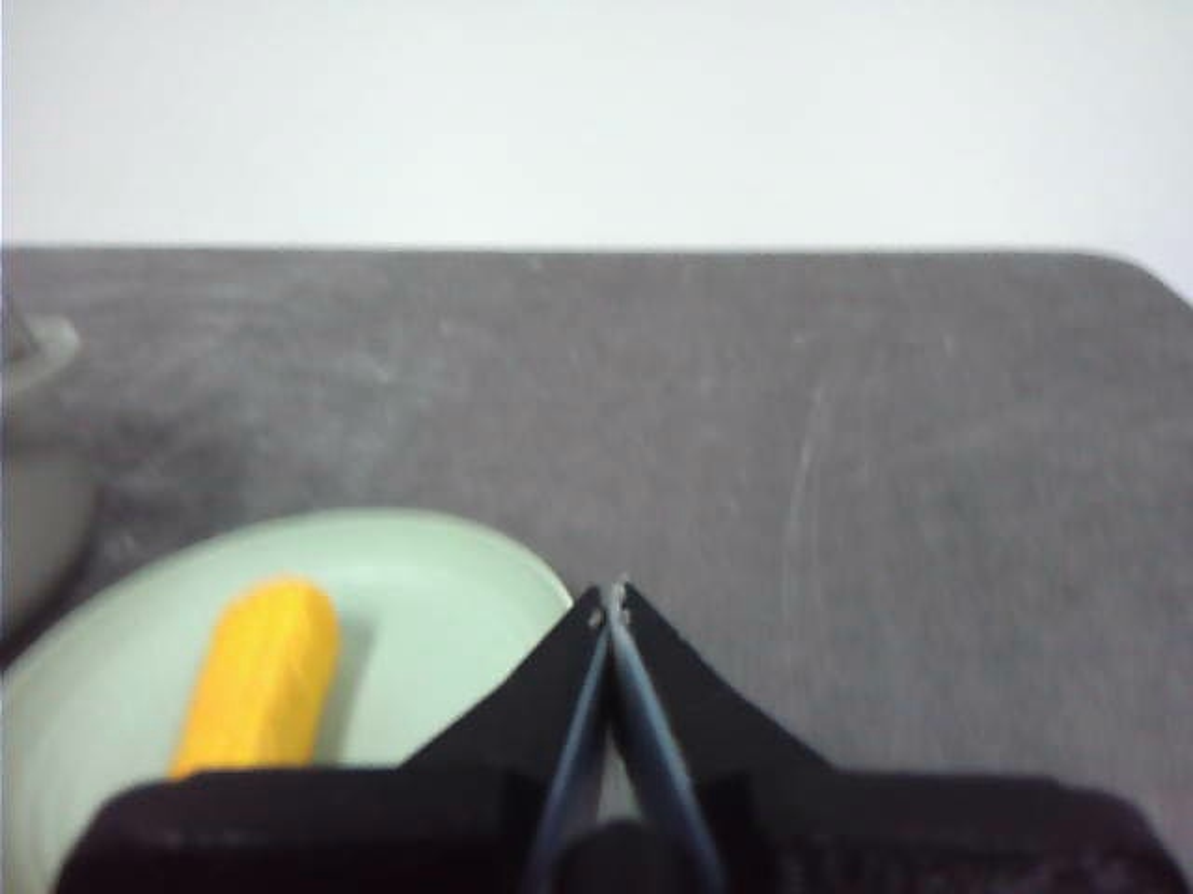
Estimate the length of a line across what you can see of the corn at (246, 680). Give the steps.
Physical span ≈ 4.3 cm
Endpoints: (200, 667), (325, 703)
Apparent span = sqrt((325 - 200)^2 + (703 - 667)^2) = 130 px
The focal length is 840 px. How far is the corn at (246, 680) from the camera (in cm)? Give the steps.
Depth = focal length * physical span / apparent span = 840 * 4.3 / 130 = 27.8 cm
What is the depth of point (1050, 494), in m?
0.420
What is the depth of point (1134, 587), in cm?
35.8
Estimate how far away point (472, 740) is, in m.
0.084
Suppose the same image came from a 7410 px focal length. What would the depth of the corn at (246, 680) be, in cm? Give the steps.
Depth = focal length * physical span / apparent span = 7410 * 4.3 / 130 = 245.1 cm
